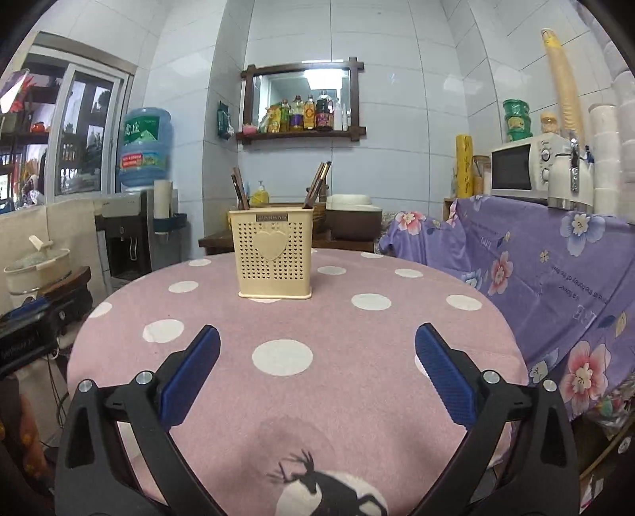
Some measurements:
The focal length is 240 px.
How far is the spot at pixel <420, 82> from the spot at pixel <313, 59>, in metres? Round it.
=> 0.69 metres
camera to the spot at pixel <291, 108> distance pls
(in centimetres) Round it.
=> 124 centimetres
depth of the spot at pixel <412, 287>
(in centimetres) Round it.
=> 47 centimetres
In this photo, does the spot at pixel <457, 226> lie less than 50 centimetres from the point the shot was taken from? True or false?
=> false
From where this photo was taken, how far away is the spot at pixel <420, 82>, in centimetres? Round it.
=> 116 centimetres
